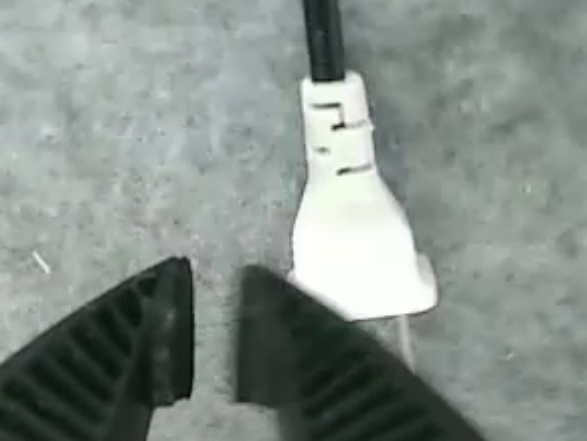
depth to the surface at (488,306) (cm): 16.2
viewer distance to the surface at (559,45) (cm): 13.8
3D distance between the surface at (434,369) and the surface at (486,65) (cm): 5.8
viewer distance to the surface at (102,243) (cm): 15.5
